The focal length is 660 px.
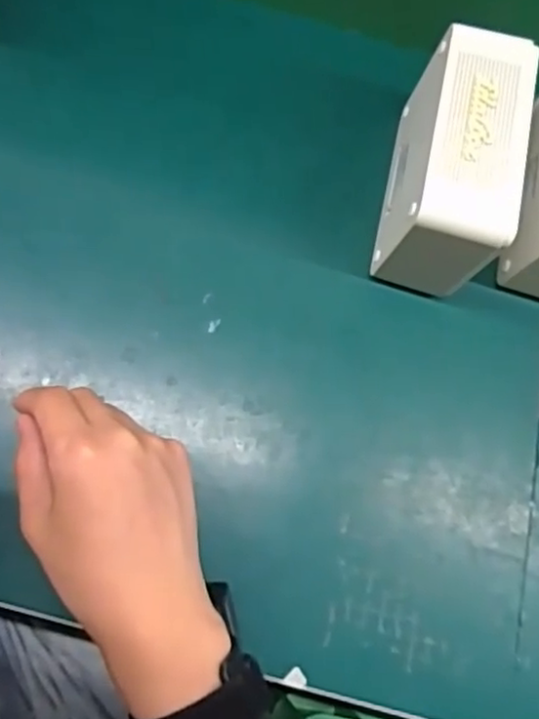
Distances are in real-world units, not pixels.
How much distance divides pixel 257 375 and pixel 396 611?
167mm

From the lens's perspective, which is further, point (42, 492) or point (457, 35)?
point (457, 35)

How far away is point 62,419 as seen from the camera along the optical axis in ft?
0.99

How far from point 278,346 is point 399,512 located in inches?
5.16

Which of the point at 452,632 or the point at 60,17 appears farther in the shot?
the point at 60,17

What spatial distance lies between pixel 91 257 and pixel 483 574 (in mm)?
372

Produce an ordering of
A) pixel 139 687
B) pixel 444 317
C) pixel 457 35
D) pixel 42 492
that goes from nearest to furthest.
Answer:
pixel 139 687 → pixel 42 492 → pixel 457 35 → pixel 444 317

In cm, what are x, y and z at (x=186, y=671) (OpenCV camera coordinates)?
(-3.4, 12.4, 28.3)

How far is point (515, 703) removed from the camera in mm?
409

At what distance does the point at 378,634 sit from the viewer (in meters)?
0.41

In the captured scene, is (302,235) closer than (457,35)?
No

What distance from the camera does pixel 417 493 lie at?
429 mm

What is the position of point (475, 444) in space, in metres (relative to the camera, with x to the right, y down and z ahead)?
(0.130, 0.051, 0.439)

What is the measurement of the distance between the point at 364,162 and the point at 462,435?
20.4 centimetres

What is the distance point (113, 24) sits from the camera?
486 millimetres

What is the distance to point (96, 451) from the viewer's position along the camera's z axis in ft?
0.94

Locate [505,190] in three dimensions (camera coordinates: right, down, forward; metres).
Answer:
(0.129, -0.094, 0.362)

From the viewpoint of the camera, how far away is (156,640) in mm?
284

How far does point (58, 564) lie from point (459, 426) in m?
0.26

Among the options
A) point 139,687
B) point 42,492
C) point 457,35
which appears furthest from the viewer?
point 457,35

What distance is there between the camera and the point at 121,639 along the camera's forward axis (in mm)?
285

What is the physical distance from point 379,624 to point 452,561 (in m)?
0.06

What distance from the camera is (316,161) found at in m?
0.49
